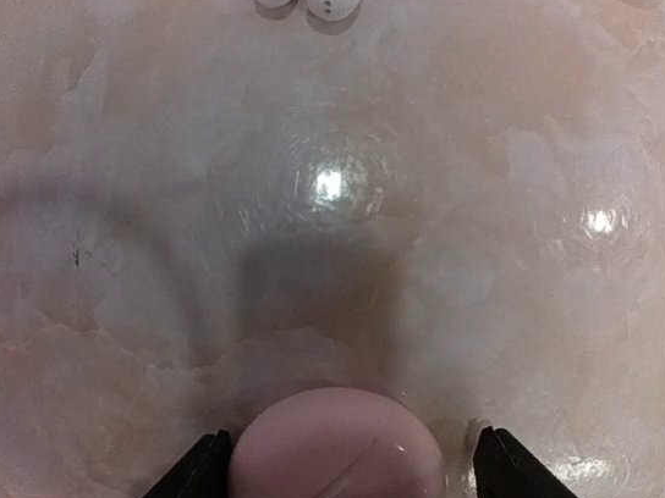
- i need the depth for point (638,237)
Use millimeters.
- Its depth is about 101 mm.
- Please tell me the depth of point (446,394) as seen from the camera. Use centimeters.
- About 10.0 cm.
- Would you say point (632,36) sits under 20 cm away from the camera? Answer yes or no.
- Yes.
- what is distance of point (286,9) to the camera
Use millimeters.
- The camera is 99 mm from point (286,9).
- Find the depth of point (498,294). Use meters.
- Estimated at 0.100 m.
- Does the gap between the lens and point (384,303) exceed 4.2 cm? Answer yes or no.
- Yes.
